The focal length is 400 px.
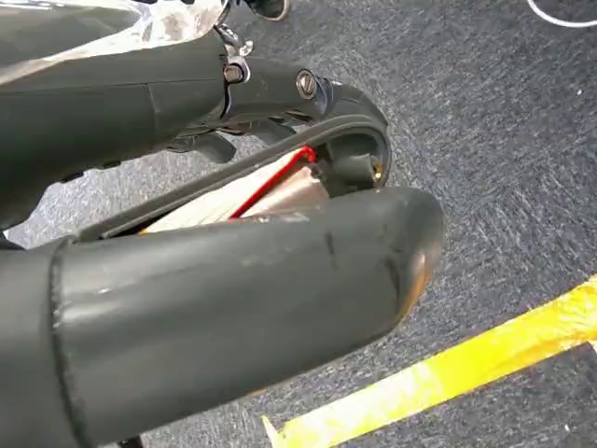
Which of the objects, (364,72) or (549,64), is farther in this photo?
(364,72)

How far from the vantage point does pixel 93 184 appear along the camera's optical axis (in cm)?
134.3

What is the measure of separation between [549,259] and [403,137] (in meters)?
0.32

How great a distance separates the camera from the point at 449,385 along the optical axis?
573 mm

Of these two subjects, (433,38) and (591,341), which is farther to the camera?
(433,38)

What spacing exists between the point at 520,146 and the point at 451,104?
0.15 meters

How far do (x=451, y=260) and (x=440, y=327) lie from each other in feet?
0.34

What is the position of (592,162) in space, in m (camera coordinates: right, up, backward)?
(0.415, 0.086, -0.576)

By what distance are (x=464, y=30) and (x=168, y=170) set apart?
802 millimetres

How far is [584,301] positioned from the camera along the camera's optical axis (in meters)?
0.53

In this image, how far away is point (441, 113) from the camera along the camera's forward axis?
73.1 centimetres

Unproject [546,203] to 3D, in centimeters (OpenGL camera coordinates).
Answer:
(35.8, 2.9, -58.9)

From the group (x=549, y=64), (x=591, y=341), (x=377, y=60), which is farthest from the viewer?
(x=377, y=60)

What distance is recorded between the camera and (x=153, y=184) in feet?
3.75

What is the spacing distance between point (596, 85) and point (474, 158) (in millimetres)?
194

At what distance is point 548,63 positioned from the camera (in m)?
0.66

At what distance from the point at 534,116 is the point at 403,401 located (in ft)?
1.60

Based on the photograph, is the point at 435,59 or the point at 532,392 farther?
the point at 435,59

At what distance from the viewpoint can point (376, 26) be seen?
2.969 feet

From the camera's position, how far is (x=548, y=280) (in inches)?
21.84

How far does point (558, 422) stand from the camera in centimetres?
49.6

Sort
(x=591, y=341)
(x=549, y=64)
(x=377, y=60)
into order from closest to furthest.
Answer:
1. (x=591, y=341)
2. (x=549, y=64)
3. (x=377, y=60)

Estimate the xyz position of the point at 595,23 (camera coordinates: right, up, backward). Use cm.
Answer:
(46.8, 31.6, -64.6)
